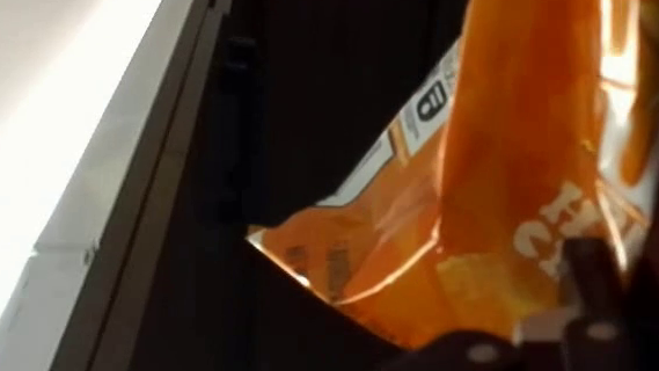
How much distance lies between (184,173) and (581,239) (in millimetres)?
580

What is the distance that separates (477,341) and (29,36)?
101.9 cm

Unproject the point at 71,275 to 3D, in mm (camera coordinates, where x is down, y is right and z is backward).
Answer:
(56, -157, -549)

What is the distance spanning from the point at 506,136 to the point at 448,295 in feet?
0.121

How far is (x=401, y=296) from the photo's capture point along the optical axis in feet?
0.609

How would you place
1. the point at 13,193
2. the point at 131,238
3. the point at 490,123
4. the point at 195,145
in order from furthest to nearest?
the point at 195,145 → the point at 13,193 → the point at 131,238 → the point at 490,123

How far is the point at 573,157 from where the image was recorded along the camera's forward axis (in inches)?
6.14

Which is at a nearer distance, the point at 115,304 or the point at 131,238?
the point at 115,304

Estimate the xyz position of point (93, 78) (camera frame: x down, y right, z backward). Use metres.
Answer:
(-0.113, -0.246, -0.942)

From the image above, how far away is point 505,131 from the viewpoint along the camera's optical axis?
161mm

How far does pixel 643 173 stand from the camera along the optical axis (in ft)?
0.432

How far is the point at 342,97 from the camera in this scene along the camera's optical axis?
5.138 feet

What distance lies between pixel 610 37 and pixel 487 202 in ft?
0.157

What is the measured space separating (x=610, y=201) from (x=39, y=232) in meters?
0.513

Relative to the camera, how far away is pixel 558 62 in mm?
152

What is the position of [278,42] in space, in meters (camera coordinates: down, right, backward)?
(-0.252, -0.086, -1.528)

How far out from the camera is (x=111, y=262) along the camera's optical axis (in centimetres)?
56.9

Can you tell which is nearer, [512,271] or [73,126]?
[512,271]

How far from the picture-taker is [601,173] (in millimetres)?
142

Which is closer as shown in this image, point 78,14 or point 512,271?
point 512,271

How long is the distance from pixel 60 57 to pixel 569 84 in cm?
91.9

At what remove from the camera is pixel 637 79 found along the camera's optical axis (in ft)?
0.415

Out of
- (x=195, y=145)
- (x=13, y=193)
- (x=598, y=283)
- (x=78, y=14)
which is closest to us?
(x=598, y=283)
